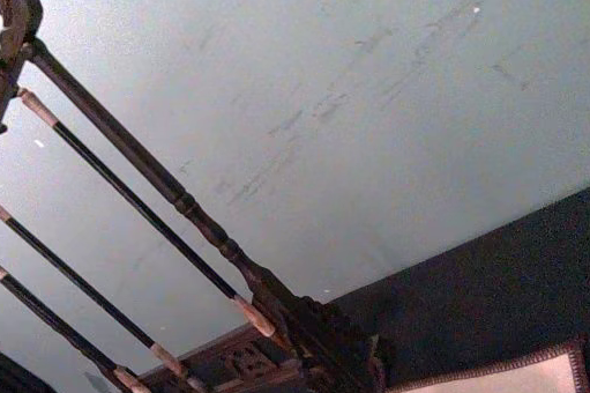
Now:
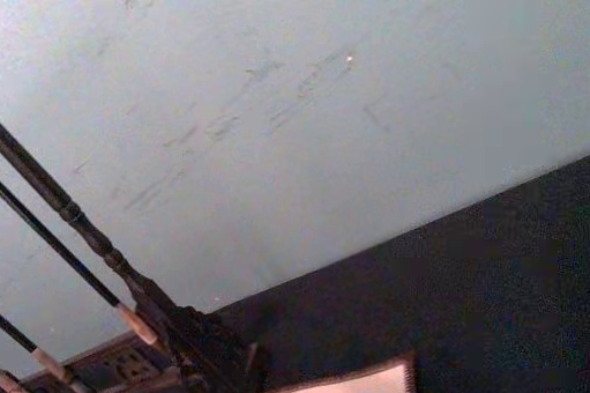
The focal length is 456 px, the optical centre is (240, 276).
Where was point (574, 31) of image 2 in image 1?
out of view
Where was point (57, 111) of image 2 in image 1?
[162, 111]
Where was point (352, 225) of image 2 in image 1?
[481, 201]
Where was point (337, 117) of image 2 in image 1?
[462, 79]
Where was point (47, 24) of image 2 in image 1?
[151, 25]
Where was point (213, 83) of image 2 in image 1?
[319, 61]
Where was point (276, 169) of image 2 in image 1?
[391, 146]
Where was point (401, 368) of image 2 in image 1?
[565, 358]
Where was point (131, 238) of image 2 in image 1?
[237, 233]
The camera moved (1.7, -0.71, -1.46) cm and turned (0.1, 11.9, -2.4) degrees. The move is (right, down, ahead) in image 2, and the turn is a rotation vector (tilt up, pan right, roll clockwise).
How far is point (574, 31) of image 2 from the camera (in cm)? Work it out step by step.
Same point in image 1: out of view, so can't triangulate
Depth ≈ 29.1 cm
